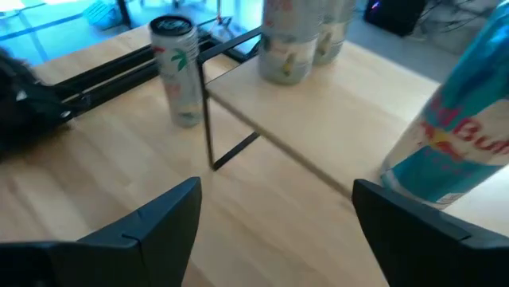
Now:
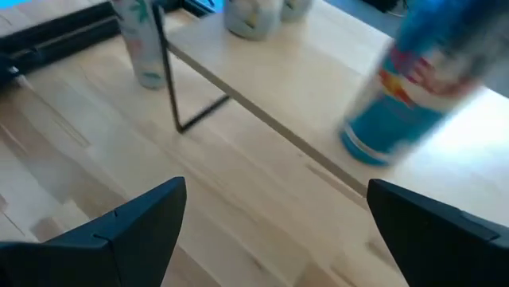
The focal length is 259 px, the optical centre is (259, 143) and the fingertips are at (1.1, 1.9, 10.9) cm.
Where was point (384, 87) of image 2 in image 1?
[427, 138]
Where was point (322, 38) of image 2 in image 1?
[352, 80]
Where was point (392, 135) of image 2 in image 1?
[437, 184]
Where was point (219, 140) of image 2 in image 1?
[251, 177]
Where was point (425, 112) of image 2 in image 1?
[473, 166]
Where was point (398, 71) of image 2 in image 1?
[443, 125]
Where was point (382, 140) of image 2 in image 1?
[426, 188]
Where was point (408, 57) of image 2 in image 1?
[454, 113]
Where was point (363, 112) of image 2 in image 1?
[404, 159]
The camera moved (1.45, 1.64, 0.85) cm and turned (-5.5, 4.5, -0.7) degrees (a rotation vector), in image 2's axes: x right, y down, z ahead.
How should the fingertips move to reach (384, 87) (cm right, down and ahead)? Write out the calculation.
Match in image 1: (427, 138)
Lens distortion: small
Corrected for the turn = (427, 138) rotated by (5.5, -4.5, 0.7) degrees = (401, 116)
Disparity in y = 116 - 87 = 29 px
Pixels from centre = 116 - 143 = -27 px
Depth = (focal length · move down - pixels from centre · move ahead) / disparity = (259 · 1.64 - (-27) · 0.85) / 29 = (424.76 - (-22.95)) / 29 = 447.71 / 29 = 15.4 cm
Right of the camera = (x - centre x) · depth / focal length = (384 - 259) · 15.4 / 259 = 7.4 cm
Down from the camera = (y - centre y) · depth / focal length = (87 - 143) · 15.4 / 259 = -3.3 cm
From the fingertips = (right, down, depth) - fingertips = (7.4, -3.3, 15.4) - (1.1, 1.9, 10.9) = (6.3, -5.2, 4.5) cm
Between the fingers? no
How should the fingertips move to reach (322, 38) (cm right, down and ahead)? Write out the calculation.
Match in image 1: (352, 80)
Lens distortion: small
Corrected for the turn = (352, 80) rotated by (5.5, -4.5, 0.7) degrees = (333, 56)
Disparity in y = 56 - 38 = 18 px
Pixels from centre = 56 - 143 = -87 px
Depth = (focal length · move down - pixels from centre · move ahead) / disparity = (259 · 1.64 - (-87) · 0.85) / 18 = (424.76 - (-73.95)) / 18 = 498.71 / 18 = 27.7 cm
Right of the camera = (x - centre x) · depth / focal length = (322 - 259) · 27.7 / 259 = 6.7 cm
Down from the camera = (y - centre y) · depth / focal length = (38 - 143) · 27.7 / 259 = -11.2 cm
From the fingertips = (right, down, depth) - fingertips = (6.7, -11.2, 27.7) - (1.1, 1.9, 10.9) = (5.6, -13.1, 16.8) cm
Between the fingers? no
